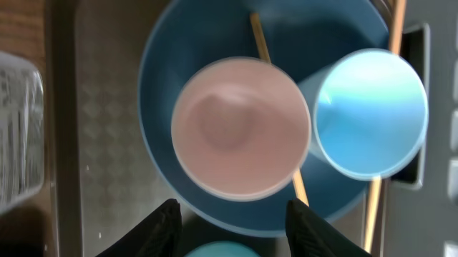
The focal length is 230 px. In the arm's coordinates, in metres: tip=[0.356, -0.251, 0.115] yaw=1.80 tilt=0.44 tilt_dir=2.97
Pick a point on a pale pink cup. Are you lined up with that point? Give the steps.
Pale pink cup: at (240, 118)
Going straight down, the gripper lands at: (218, 187)
Offset right in the image ≈ 0.014 m
Offset up in the image ≈ 0.037 m
Image right, in the arm's axes = (cos(yaw), sin(yaw)) = (cos(1.80), sin(1.80)) = (-0.227, 0.974)
Image up, in the arm's axes = (-sin(yaw), cos(yaw)) = (-0.974, -0.227)
Move = offset right × image right + offset up × image up = 0.014 × (-0.227, 0.974) + 0.037 × (-0.974, -0.227) = (-0.039, 0.005) m
New position = tip + move = (0.356, -0.251) + (-0.039, 0.005) = (0.317, -0.246) m
Length of the move = √((-0.039)² + 0.005²) = 0.039 m
Lined up (within 0.02 m)? 0.039 ≥ 0.02, so no
